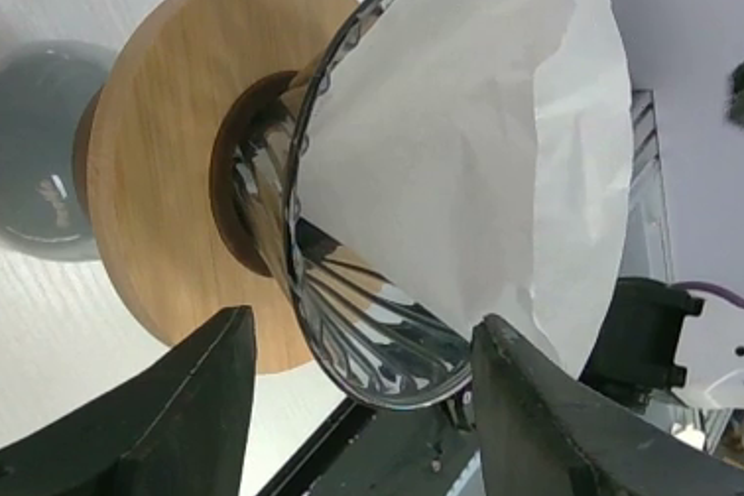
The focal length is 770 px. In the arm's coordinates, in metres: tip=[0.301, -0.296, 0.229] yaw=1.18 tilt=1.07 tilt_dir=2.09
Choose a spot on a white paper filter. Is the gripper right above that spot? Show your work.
White paper filter: pixel (469, 164)
Where the gripper would land: (305, 323)
Offset right in the image ≈ 0.014 m
Offset up in the image ≈ 0.033 m
Image right, in the arm's axes = (cos(yaw), sin(yaw)) = (cos(1.18), sin(1.18)) = (0.381, 0.925)
Image up, in the arm's axes = (-sin(yaw), cos(yaw)) = (-0.925, 0.381)
Move = offset right × image right + offset up × image up = 0.014 × (0.381, 0.925) + 0.033 × (-0.925, 0.381) = (-0.025, 0.026) m
New position = tip + move = (0.301, -0.296) + (-0.025, 0.026) = (0.276, -0.270) m
Distance to move = √((-0.025)² + 0.026²) = 0.036 m
Lined up (within 0.02 m)? 0.036 ≥ 0.02, so no
